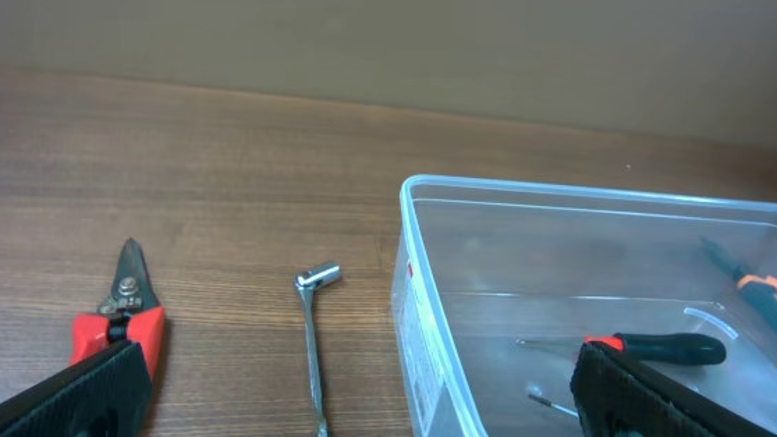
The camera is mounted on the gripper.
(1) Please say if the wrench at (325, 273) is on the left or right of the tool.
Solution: left
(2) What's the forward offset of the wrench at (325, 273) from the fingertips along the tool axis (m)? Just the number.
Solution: 0.201
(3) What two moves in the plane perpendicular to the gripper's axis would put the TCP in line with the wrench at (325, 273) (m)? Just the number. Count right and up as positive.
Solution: -0.028, -0.117
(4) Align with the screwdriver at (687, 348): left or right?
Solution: right
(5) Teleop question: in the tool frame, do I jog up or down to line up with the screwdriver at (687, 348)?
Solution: down
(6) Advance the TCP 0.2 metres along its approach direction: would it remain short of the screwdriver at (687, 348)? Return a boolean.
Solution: false
